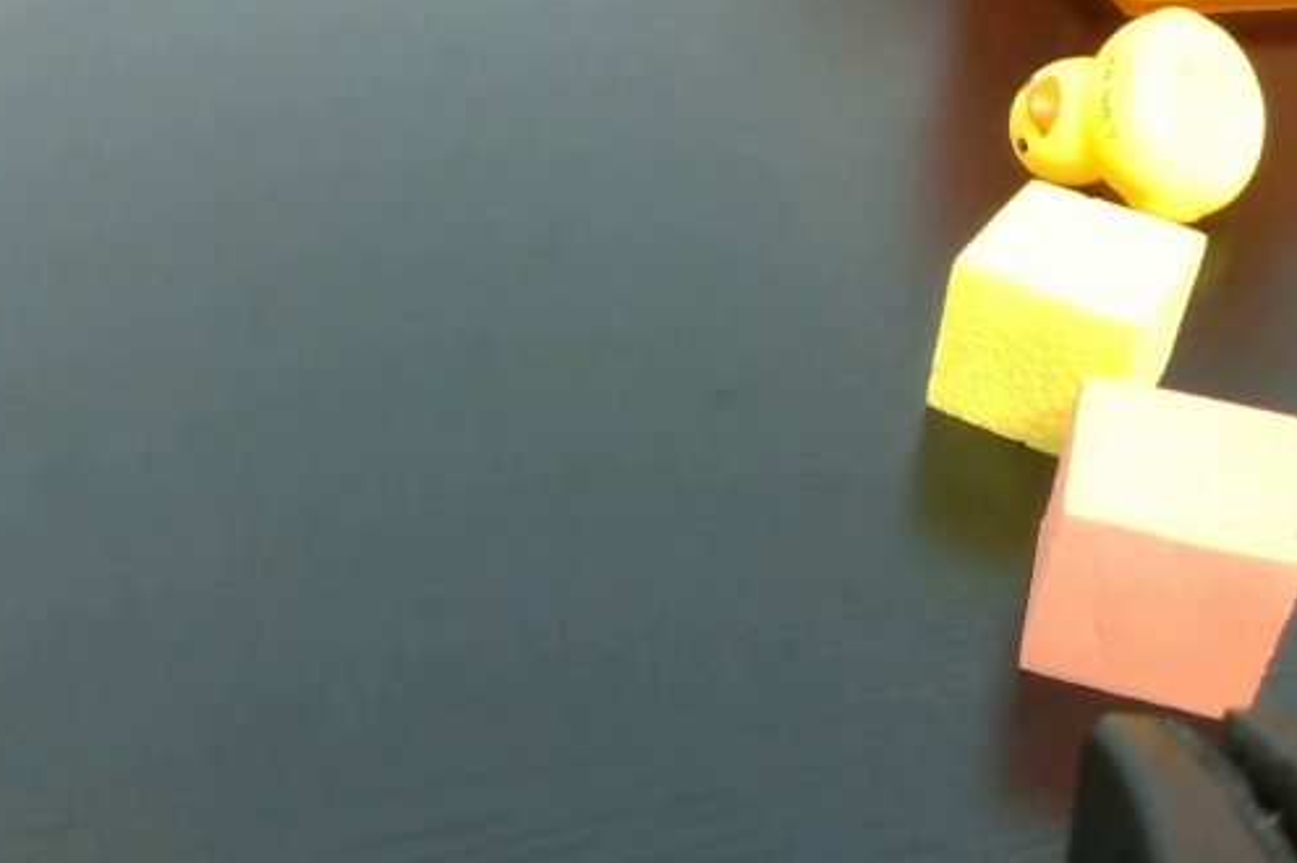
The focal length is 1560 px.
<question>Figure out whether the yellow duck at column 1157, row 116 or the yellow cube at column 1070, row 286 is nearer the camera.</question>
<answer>the yellow cube</answer>
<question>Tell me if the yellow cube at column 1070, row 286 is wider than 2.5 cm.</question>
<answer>yes</answer>
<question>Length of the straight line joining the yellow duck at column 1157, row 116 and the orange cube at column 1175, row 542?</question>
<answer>12.8 cm</answer>
